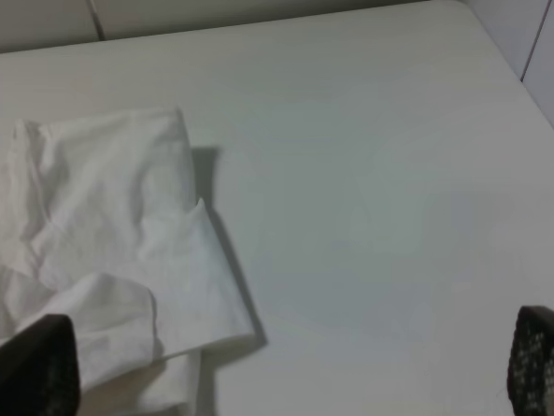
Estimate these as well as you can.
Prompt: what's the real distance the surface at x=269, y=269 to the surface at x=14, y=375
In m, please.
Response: Approx. 0.352 metres.

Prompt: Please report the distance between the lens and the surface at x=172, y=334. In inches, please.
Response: Approx. 15.1 inches.

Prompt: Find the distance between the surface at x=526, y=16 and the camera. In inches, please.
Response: Approx. 21.6 inches.

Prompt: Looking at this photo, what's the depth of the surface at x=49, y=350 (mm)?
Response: Approx. 106 millimetres.

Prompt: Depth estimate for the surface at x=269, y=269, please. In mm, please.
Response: Approx. 443 millimetres.

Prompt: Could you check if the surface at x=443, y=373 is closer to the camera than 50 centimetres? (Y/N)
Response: Y.

